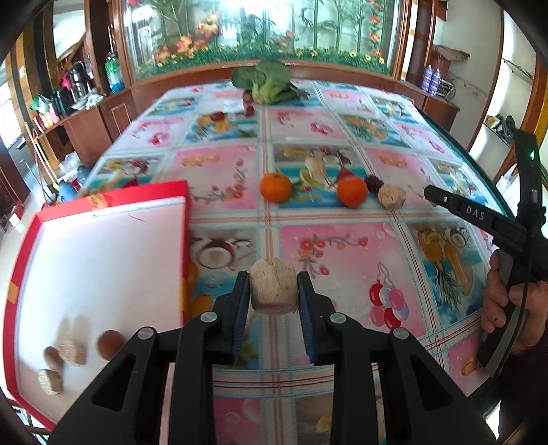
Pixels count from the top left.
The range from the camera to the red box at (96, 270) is 14.9 centimeters.
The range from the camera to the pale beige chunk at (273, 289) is 10.1 centimeters.
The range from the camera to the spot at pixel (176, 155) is 27.6 centimeters.
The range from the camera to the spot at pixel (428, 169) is 27.6 centimeters.
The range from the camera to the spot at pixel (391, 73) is 98.5 centimeters.
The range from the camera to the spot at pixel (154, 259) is 16.5 centimeters.
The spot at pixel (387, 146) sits 30.7 centimeters from the camera.
